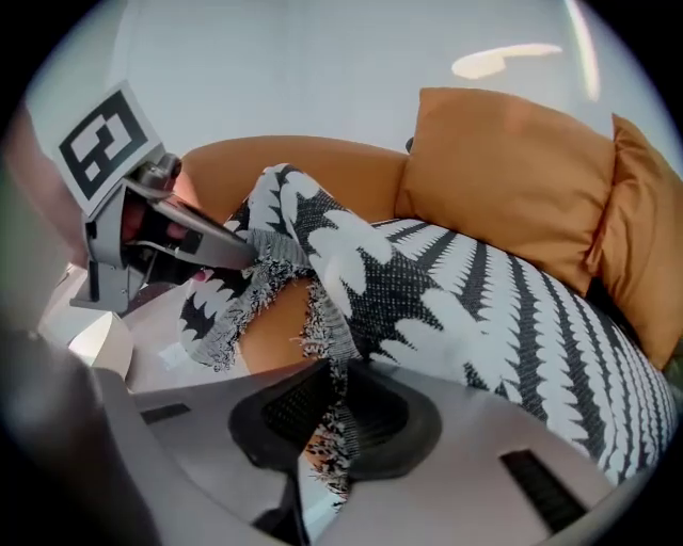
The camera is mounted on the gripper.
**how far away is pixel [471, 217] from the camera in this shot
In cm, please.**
It's 27.8 centimeters away.

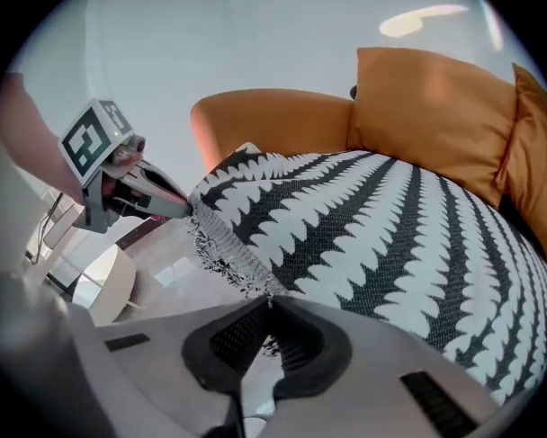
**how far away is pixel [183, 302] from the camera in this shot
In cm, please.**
It's 44.7 centimeters away.

